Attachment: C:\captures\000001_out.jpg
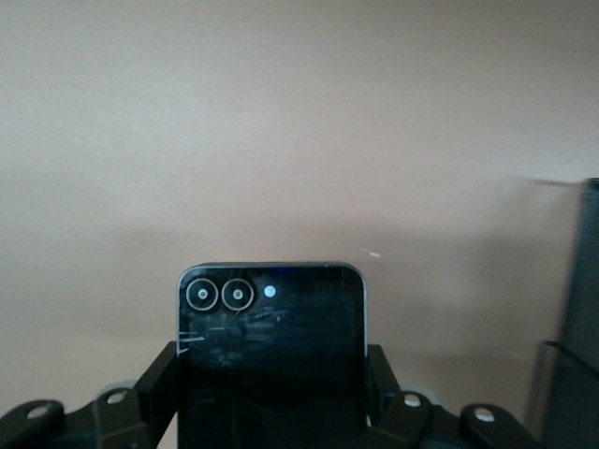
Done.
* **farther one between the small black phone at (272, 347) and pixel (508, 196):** Pixel (508, 196)
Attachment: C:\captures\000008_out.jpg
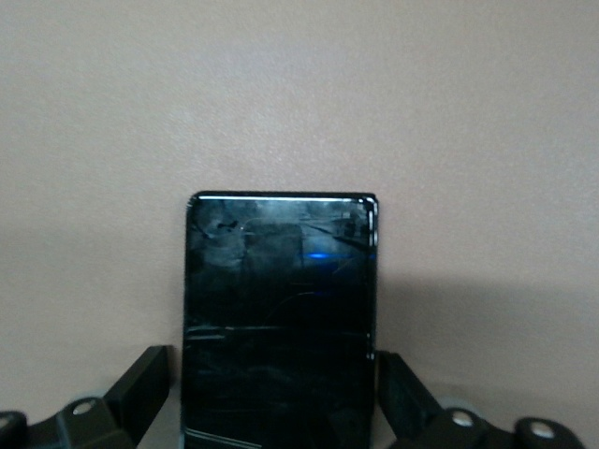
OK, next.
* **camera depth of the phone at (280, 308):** 5.3 inches
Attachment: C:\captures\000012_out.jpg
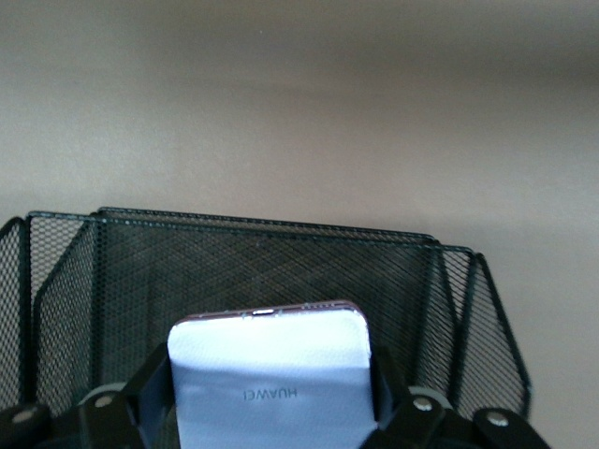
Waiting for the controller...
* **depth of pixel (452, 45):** 10.1 inches
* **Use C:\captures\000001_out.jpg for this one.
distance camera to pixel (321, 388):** 5.4 inches
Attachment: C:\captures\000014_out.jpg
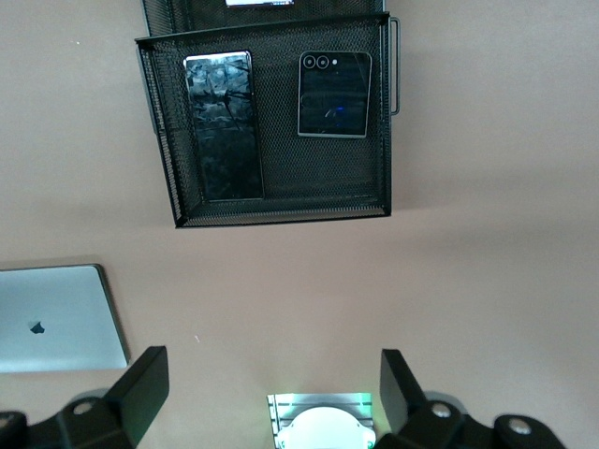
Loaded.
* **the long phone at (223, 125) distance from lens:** 15.9 inches
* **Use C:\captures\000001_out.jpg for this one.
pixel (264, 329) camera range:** 5.4 inches
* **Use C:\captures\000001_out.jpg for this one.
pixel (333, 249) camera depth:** 11.3 inches
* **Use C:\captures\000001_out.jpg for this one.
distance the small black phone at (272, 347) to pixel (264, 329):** 0.3 inches
